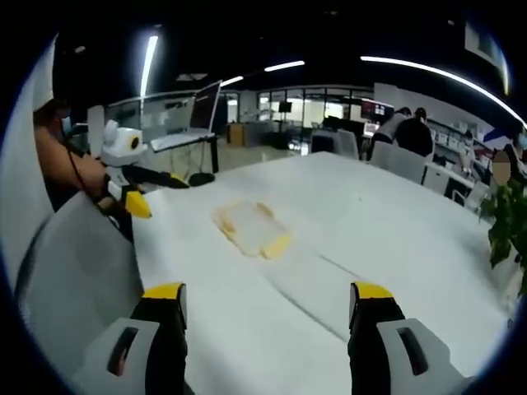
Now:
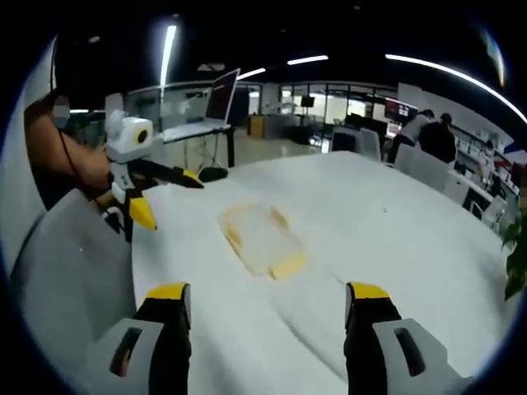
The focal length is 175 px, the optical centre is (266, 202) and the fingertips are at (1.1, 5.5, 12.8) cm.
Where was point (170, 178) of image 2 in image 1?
[159, 181]
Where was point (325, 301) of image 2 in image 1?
[315, 275]
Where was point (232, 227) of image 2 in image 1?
[226, 219]
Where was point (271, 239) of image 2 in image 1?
[260, 228]
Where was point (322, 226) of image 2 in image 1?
[305, 216]
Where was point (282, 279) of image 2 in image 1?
[273, 258]
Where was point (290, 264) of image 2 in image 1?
[280, 246]
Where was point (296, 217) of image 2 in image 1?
[282, 210]
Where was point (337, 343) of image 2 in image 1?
[332, 309]
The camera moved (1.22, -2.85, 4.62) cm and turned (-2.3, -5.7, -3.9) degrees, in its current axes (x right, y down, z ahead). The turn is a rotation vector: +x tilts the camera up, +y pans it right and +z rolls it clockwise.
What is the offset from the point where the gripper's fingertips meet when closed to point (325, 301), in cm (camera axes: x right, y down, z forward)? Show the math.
Match in image 1: (315, 275)
Lens distortion: too large to triangulate
Estimated depth ≈ 20.7 cm
Right of the camera ≈ 8.3 cm
Down from the camera ≈ 13.9 cm
Offset = (right, down, depth) − fingertips = (8.3, 13.9, 20.7) − (1.1, 5.5, 12.8) = (7.2, 8.4, 7.9) cm
Would the fingertips close on that exact spot? no
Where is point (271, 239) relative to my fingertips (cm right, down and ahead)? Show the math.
Match in image 1: (260, 228)
Lens distortion: small
Corrected for the turn = (260, 228) rotated by (2.3, 5.7, 3.9) degrees = (276, 221)
Parallax in y = 221 − 239 = -18 px
Pixels from centre = 221 − 202 = 19 px
Depth = (focal length × move down − pixels from centre × move ahead) ÷ parallax = (175 × (-2.85) − 19 × 4.62) ÷ (-18) = (-498.75 − 87.78) ÷ (-18) = -586.53 ÷ (-18) = 32.6 cm
Right of the camera = (x − centre x) × depth ÷ focal length = (271 − 266) × 32.6 ÷ 175 = 0.9 cm
Down from the camera = (y − centre y) × depth ÷ focal length = (239 − 202) × 32.6 ÷ 175 = 6.9 cm
Offset = (right, down, depth) − fingertips = (0.9, 6.9, 32.6) − (1.1, 5.5, 12.8) = (-0.2, 1.4, 19.8) cm
Would the fingertips close on that exact spot? no
